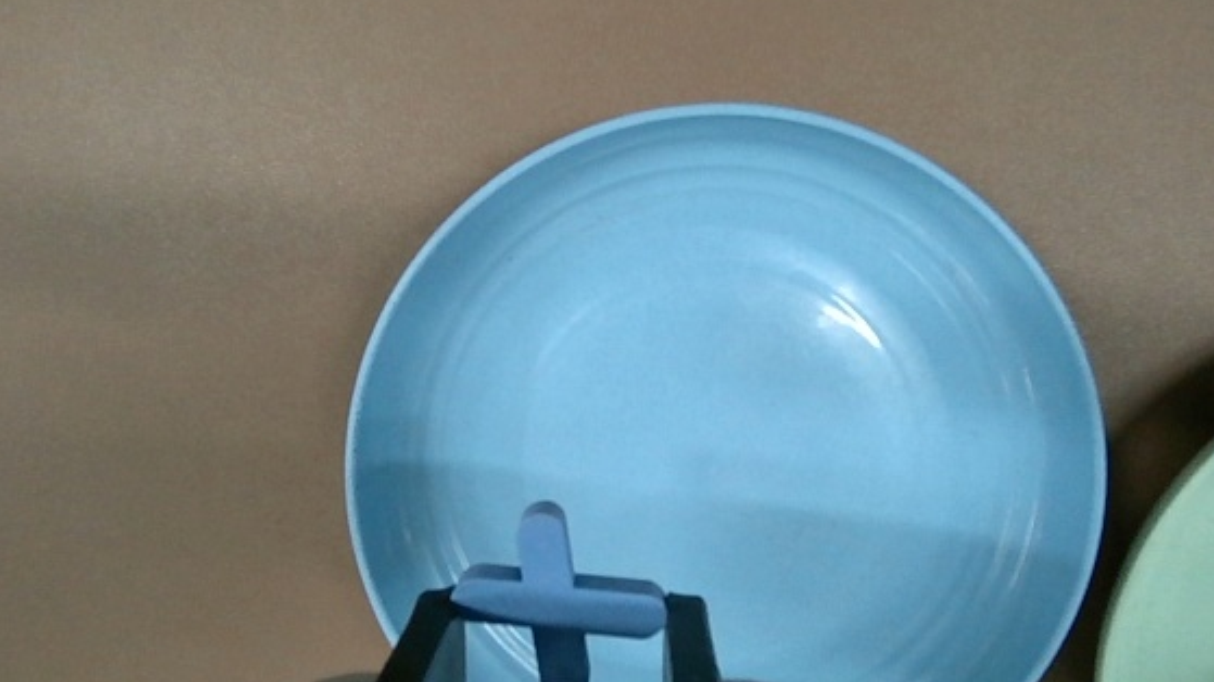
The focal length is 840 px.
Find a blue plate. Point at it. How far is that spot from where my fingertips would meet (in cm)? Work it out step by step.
Where the fingertips would meet: at (562, 664), depth: about 16.4 cm
Blue plate: at (730, 331), depth: about 23.5 cm
Ahead = object depth - fingertip depth = 23.5 - 16.4 = 7.1 cm
Right of the fingertips: about 4.3 cm
Down from the fingertips: about -6.6 cm
Total distance = sqrt(ahead^2 + right^2 + down^2) = sqrt(7.1^2 + 4.3^2 + (-6.6)^2) = 10.6 cm
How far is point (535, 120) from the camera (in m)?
0.23
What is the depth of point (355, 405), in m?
0.22
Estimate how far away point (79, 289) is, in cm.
25.0
